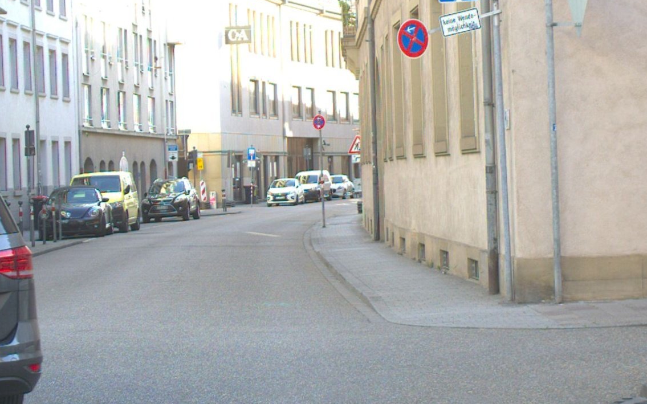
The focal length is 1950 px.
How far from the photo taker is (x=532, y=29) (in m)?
20.4

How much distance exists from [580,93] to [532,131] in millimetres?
636

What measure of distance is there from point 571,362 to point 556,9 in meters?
6.81

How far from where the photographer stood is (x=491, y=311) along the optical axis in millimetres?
20082

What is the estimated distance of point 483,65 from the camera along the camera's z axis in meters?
24.5

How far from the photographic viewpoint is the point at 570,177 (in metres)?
20.4

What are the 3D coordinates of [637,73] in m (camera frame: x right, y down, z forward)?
(3.26, -1.32, 20.48)

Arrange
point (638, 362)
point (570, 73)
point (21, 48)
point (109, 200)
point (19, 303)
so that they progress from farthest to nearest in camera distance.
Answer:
point (21, 48) > point (109, 200) > point (570, 73) > point (638, 362) > point (19, 303)

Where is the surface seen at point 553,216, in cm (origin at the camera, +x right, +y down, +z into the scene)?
(240, 15, 2047)

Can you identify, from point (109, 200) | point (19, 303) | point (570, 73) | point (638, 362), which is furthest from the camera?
point (109, 200)

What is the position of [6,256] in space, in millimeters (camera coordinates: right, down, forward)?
(-1609, 273, 9860)

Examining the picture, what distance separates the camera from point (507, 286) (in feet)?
71.8

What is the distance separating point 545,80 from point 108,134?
2130 inches

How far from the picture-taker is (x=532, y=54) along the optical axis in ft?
66.9

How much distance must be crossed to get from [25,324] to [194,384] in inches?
126

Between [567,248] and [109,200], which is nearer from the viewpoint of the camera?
[567,248]

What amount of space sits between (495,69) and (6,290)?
45.0 ft

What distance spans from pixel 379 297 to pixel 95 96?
1931 inches

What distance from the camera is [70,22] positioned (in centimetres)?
6719

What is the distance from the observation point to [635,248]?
67.3ft

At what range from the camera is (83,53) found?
229 ft

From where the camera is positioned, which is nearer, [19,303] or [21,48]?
[19,303]
